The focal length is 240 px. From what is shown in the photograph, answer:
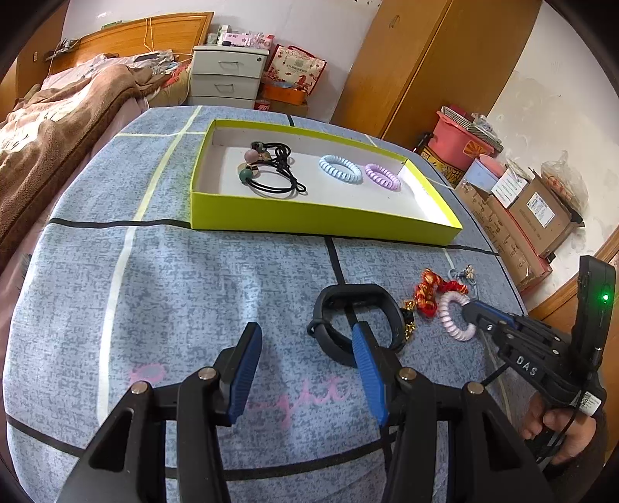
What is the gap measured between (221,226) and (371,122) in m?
1.223

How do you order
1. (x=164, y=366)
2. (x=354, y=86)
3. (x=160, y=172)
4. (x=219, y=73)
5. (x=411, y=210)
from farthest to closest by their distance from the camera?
(x=354, y=86)
(x=219, y=73)
(x=411, y=210)
(x=160, y=172)
(x=164, y=366)

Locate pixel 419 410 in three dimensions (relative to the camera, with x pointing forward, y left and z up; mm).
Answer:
(56, -34, -43)

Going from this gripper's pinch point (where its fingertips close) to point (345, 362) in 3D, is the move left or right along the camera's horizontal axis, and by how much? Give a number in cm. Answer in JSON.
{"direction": "right", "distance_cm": 2.3}

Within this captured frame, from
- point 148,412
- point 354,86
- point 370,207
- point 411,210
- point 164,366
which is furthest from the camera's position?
point 354,86

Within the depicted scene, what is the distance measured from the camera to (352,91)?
1.245 metres

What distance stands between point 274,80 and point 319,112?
50.2 centimetres

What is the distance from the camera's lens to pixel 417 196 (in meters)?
0.299

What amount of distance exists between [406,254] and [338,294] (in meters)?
0.110

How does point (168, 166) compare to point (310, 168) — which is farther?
point (310, 168)

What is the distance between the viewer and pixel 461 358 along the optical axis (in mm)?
162

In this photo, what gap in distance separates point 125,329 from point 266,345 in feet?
0.277

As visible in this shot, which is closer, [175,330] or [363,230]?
[175,330]

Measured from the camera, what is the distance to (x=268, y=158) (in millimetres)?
238

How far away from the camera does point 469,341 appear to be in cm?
17.7

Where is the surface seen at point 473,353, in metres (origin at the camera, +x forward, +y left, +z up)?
(0.170, -0.155, -0.081)

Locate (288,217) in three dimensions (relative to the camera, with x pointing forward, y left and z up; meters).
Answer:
(0.168, 0.012, 0.035)

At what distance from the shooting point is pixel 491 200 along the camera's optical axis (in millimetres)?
736

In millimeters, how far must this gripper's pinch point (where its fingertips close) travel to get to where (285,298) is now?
28

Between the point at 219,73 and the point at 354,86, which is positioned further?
the point at 354,86

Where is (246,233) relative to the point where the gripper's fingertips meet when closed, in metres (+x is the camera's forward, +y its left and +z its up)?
(0.042, 0.044, 0.059)

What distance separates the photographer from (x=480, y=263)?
0.264m

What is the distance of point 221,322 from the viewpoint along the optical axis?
0.129m

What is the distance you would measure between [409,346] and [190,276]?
15.8 cm

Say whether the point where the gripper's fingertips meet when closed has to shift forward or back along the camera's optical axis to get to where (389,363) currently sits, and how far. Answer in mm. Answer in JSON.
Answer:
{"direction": "back", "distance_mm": 48}

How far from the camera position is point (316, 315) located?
13.6 centimetres

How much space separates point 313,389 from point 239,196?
125 mm
